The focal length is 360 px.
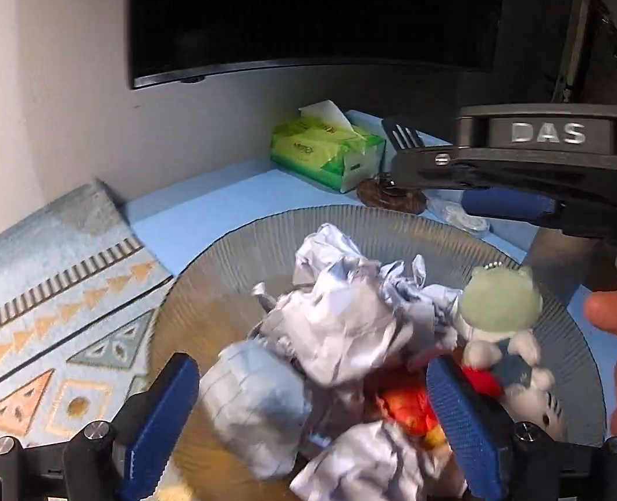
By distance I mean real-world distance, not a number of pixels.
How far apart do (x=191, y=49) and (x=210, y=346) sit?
248mm

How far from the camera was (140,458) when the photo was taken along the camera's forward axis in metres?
0.065

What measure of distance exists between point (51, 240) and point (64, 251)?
0.024m

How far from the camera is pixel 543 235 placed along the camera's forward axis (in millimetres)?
290

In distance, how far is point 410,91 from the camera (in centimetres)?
71.5

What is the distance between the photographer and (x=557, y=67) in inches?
51.34

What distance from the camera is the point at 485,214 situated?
192mm

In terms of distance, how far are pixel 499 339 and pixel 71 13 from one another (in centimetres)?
45.6

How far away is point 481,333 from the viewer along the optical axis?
7.84 inches

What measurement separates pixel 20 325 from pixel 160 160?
0.848 feet

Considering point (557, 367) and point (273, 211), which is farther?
point (273, 211)

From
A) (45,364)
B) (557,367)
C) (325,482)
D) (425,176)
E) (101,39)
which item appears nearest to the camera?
(325,482)

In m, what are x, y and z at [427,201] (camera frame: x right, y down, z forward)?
(0.160, -0.066, 0.460)

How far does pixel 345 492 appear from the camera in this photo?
0.120 meters

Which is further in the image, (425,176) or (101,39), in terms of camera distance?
(101,39)

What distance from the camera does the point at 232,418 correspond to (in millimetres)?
144

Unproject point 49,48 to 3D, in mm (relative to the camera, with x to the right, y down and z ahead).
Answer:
(-254, -202, 240)

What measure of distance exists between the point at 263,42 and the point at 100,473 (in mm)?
366

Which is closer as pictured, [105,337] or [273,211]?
[105,337]

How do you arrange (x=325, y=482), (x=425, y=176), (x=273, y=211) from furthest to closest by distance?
1. (x=273, y=211)
2. (x=425, y=176)
3. (x=325, y=482)

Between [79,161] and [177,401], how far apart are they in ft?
1.158

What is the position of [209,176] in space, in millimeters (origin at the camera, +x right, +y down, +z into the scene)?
(-133, -100, 464)

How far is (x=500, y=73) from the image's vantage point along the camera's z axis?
98.5 cm
